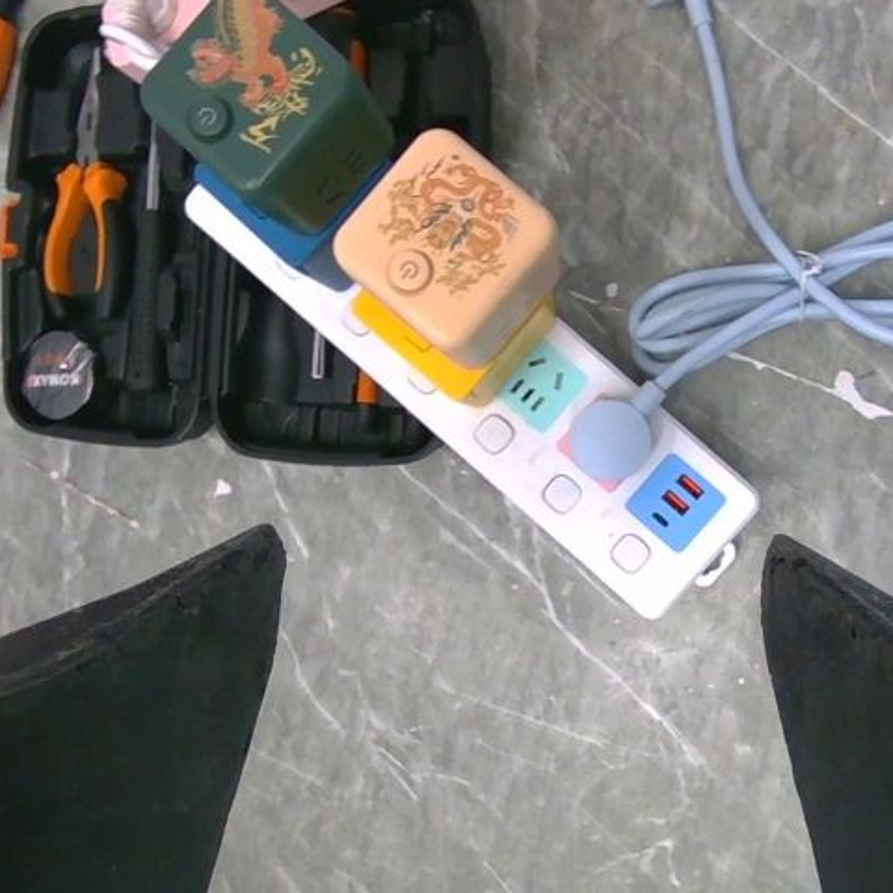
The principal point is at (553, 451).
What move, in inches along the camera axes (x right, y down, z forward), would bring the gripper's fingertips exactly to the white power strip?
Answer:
[1.9, 0.7, 8.7]
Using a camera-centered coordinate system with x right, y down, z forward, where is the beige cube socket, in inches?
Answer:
[-1.3, -2.5, 10.0]
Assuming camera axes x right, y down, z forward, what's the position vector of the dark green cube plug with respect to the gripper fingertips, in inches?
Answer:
[-3.5, -5.2, 4.1]
